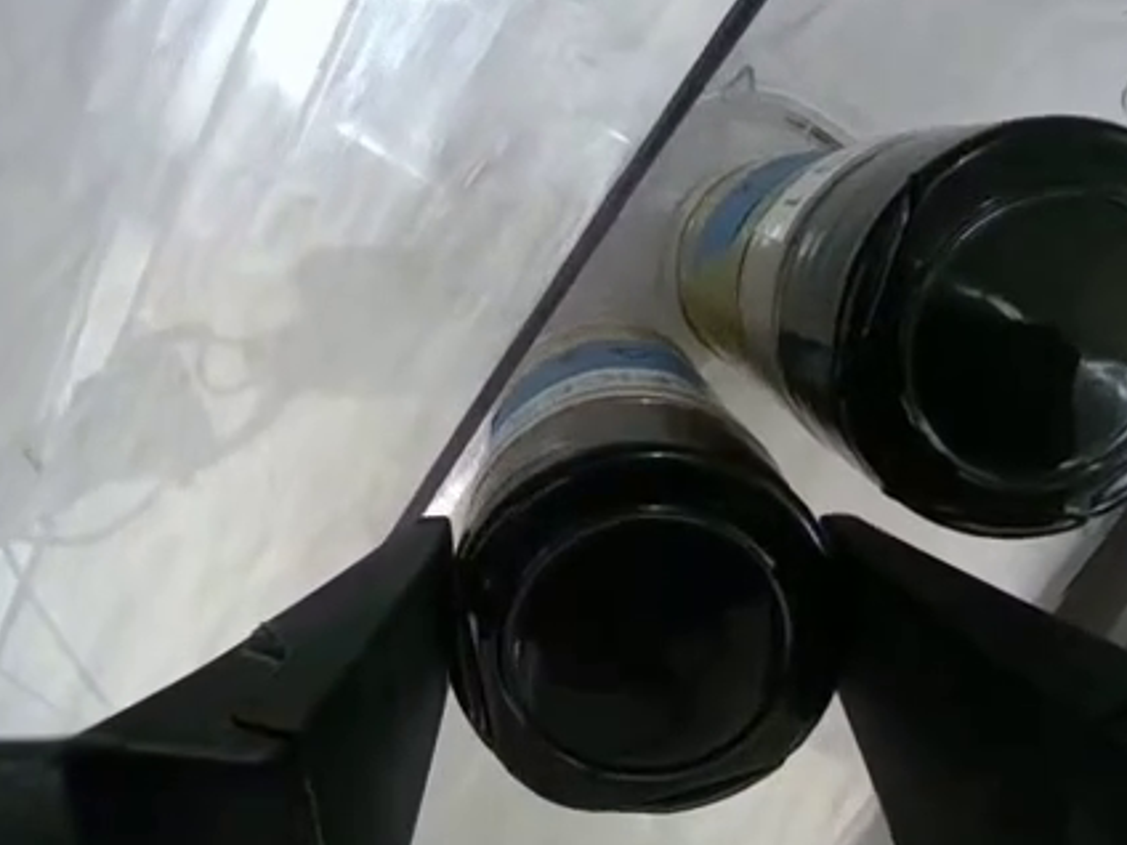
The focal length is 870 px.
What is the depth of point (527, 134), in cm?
20.1
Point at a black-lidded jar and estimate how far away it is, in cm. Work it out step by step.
Position in the image: (644, 644)
Opposite edges: (458, 569), (825, 569)
Apparent size = 825 - 458 = 367 px
Physical size ≈ 4.0 cm
Depth = focal length · physical size / apparent size = 870 · 4.0 / 367 = 9.5 cm
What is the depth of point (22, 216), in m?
0.196
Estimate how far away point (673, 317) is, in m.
0.213
